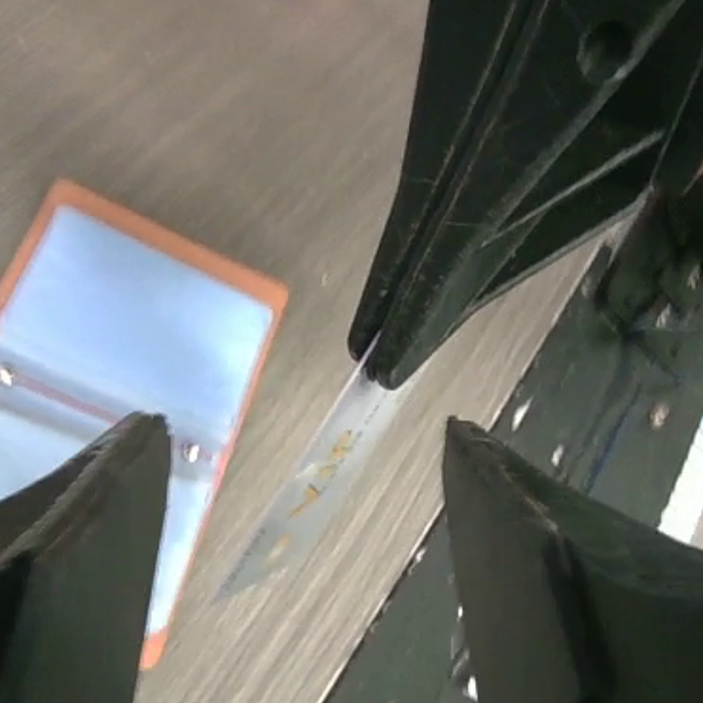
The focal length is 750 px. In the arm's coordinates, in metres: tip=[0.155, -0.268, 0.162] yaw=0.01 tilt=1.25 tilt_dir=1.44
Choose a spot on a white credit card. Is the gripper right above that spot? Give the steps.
White credit card: at (332, 440)
Going straight down, the gripper lands at: (148, 513)
Offset right in the picture: about 0.020 m
Offset up in the picture: about 0.005 m
Picture right, in the arm's axes = (cos(yaw), sin(yaw)) = (cos(0.01), sin(0.01)) = (1.000, 0.010)
Picture up, in the arm's axes = (-sin(yaw), cos(yaw)) = (-0.010, 1.000)
Move = offset right * picture right + offset up * picture up = 0.020 * (1.000, 0.010) + 0.005 * (-0.010, 1.000) = (0.020, 0.005) m
New position = tip + move = (0.155, -0.268) + (0.020, 0.005) = (0.175, -0.263) m
Distance to move = sqrt(0.020^2 + 0.005^2) = 0.021 m
Lined up (within 0.02 m)? 0.021 >= 0.02, so no
